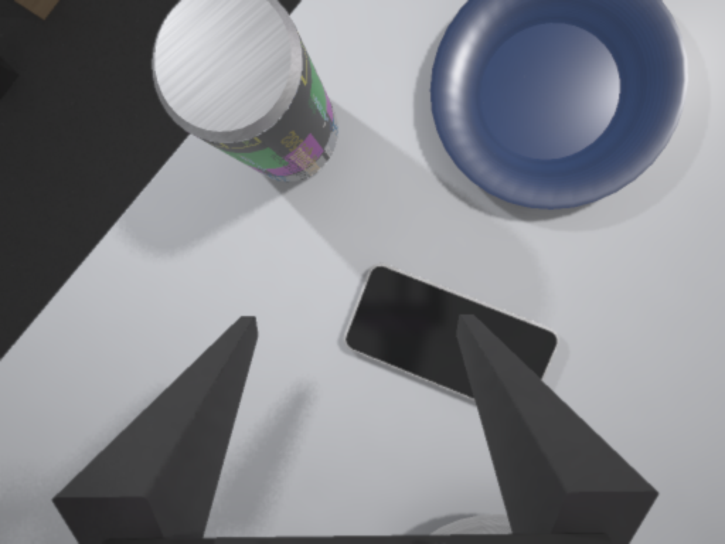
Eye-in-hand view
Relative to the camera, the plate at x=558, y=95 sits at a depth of 10.4 in.
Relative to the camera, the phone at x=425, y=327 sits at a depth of 10.9 in.
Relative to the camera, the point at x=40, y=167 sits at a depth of 51.0 in.
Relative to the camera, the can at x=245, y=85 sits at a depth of 7.0 in.
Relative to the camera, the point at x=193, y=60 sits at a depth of 7.1 in.
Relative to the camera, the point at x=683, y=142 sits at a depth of 10.3 in.
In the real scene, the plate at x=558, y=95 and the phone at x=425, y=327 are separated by 7.3 in, point to point.
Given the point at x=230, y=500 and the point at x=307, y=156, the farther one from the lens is the point at x=230, y=500.
